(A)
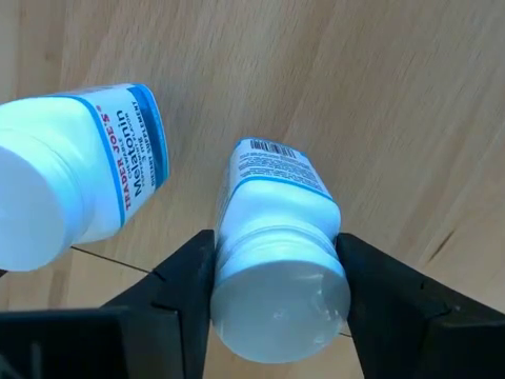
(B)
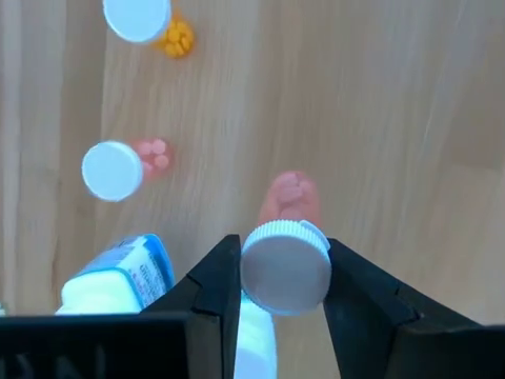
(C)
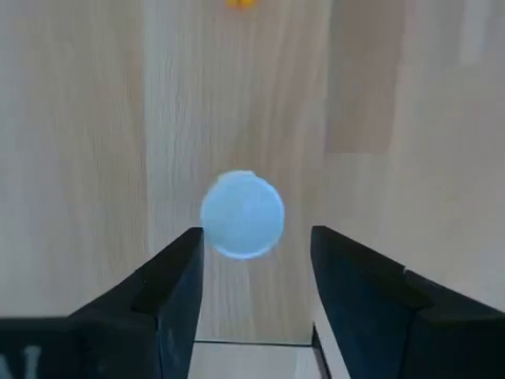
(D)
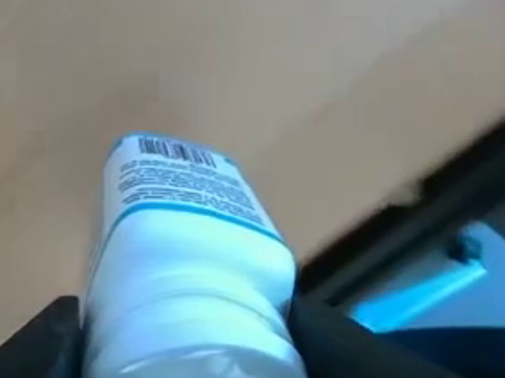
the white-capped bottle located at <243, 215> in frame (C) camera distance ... 10.4 cm.
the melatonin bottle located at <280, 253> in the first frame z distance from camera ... 8.5 cm.
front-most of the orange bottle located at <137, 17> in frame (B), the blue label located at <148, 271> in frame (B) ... The orange bottle.
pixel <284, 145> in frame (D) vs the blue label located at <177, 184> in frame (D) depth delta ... 7.1 cm.
